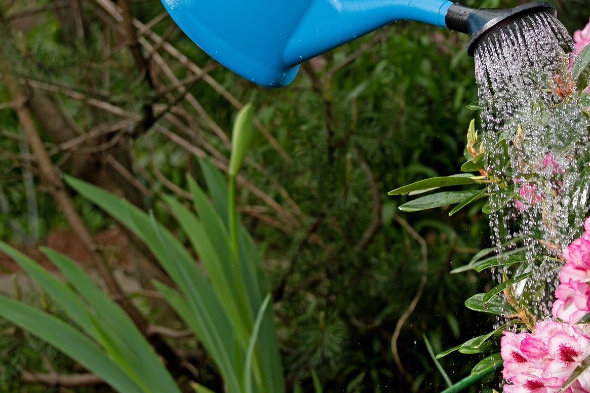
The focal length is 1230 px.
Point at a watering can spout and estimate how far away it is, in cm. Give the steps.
Location: (356, 17)
Edges: (291, 35), (449, 1)
Apparent span = √((449 - 291)² + (35 - 1)²) = 162 px
True span ≈ 19.6 cm
Depth = focal length × true span / apparent span = 1230 × 19.6 / 162 = 148.8 cm
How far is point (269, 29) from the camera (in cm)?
152.7
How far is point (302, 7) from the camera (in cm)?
152.0
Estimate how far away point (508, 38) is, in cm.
137.3
